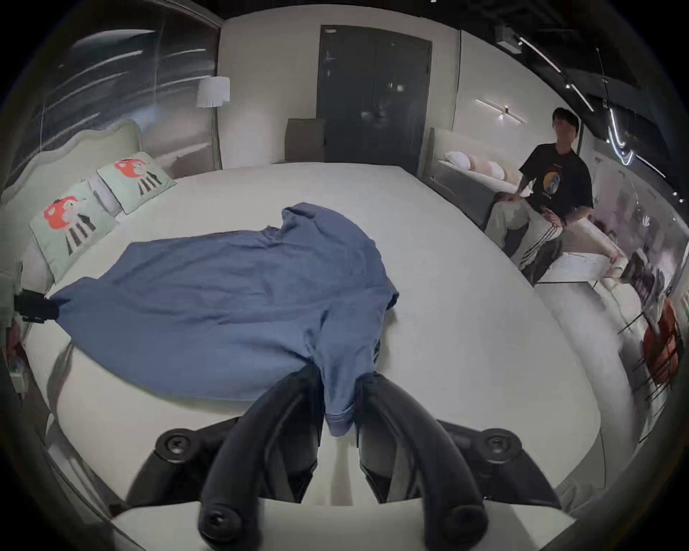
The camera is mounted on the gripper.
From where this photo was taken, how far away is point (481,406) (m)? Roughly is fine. 0.16 m.
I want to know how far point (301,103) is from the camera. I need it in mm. 1911 mm.
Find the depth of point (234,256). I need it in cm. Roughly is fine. 33 cm.
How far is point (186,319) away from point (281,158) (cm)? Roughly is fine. 274 cm.
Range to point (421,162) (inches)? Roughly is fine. 98 in.
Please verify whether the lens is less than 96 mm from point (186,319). No.
